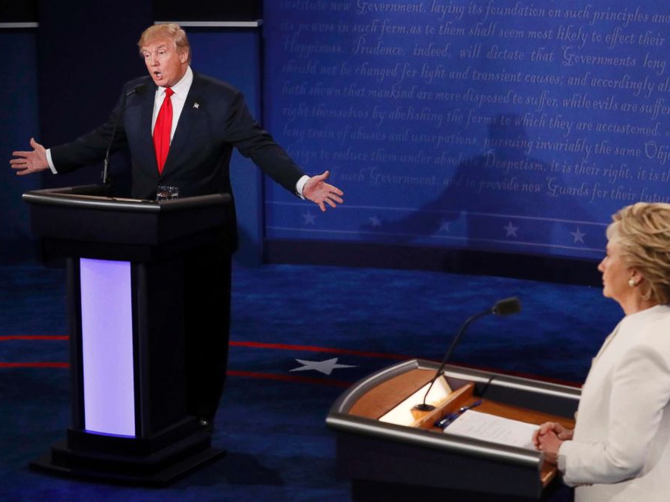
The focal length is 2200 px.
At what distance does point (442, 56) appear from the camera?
1659 centimetres

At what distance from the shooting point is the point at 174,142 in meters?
8.95

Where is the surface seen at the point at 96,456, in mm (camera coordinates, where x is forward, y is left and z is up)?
(8740, 946, -815)

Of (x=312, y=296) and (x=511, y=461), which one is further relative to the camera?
(x=312, y=296)

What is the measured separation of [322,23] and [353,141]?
3.17ft

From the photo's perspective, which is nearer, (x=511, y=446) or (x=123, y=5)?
(x=511, y=446)

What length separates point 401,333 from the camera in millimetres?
13412

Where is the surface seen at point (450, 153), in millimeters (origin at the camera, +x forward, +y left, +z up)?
(16839, -883, 747)

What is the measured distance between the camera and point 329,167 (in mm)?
17391

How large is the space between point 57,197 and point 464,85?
341 inches

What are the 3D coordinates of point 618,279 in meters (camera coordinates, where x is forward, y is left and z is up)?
(4.61, -0.59, -0.06)

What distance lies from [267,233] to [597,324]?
4429mm

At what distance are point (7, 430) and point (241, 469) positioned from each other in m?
1.46

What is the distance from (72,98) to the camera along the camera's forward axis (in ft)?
55.0

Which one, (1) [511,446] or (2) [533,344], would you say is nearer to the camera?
(1) [511,446]

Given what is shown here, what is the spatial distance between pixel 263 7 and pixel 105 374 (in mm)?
8922

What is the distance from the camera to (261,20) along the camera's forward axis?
17.0 metres

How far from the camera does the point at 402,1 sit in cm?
1667

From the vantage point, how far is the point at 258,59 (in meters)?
16.9

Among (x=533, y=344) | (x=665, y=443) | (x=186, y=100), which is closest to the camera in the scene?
(x=665, y=443)

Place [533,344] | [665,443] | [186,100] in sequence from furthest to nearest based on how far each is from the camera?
[533,344], [186,100], [665,443]

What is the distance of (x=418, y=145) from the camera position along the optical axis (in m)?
17.0

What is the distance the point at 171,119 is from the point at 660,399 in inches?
194
